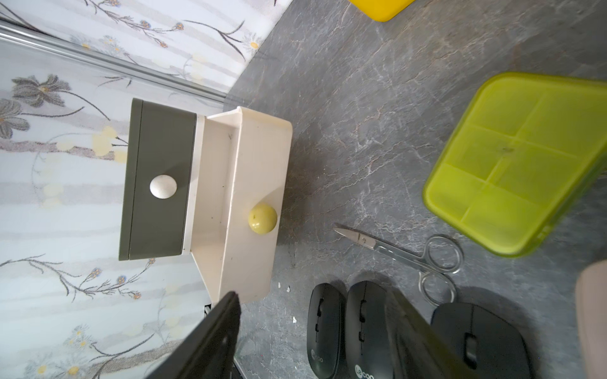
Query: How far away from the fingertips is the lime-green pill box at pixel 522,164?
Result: 140mm from the fingertips.
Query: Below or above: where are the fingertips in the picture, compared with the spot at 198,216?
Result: In the picture, the fingertips are below the spot at 198,216.
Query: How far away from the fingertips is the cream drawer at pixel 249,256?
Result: 138mm from the fingertips.
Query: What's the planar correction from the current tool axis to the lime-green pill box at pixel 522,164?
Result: It's 123mm right and 42mm up.
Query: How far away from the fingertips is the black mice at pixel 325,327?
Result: 169mm from the fingertips.
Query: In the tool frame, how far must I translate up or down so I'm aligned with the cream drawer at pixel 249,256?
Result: The gripper should go 72mm down.
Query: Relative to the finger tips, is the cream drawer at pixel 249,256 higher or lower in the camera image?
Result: The cream drawer at pixel 249,256 is higher in the camera image.
